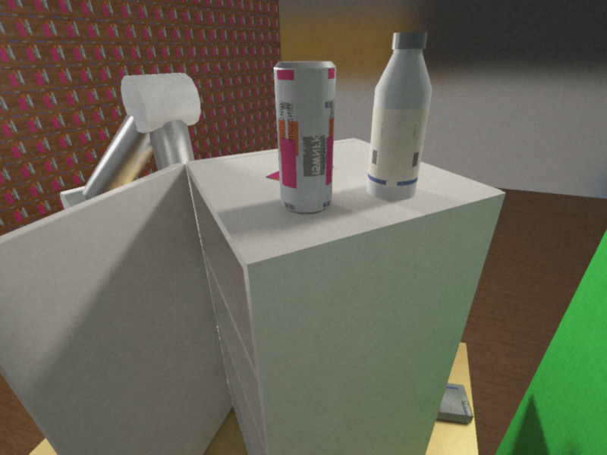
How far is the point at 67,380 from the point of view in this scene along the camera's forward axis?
0.358 m

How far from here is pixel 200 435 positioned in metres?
0.641

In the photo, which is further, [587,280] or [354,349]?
[587,280]

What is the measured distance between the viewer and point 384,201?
1.132 feet

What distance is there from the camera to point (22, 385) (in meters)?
0.316

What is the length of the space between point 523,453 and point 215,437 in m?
0.830

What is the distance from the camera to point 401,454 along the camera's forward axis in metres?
0.559

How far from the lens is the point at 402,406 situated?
47.8 centimetres

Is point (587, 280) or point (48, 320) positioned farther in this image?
point (587, 280)

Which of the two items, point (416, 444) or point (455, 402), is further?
point (455, 402)

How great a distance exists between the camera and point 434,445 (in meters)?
0.673

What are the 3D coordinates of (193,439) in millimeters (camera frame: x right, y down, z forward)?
(-210, 406, 620)

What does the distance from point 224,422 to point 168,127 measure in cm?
63.0

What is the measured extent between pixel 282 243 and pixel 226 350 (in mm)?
475

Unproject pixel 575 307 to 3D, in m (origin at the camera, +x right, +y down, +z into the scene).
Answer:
(0.625, 0.184, 0.743)

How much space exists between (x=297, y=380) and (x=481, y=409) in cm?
184.1

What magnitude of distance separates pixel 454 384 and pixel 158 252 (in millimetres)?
726

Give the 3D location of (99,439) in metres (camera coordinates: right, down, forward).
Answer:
(-0.261, 0.270, 0.412)

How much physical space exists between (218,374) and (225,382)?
0.051 metres

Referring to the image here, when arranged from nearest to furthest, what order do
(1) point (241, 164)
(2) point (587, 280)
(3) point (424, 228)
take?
(3) point (424, 228) < (1) point (241, 164) < (2) point (587, 280)

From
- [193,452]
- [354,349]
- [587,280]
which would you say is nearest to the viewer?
[354,349]

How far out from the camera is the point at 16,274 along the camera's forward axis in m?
0.295

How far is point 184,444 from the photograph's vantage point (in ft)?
1.949
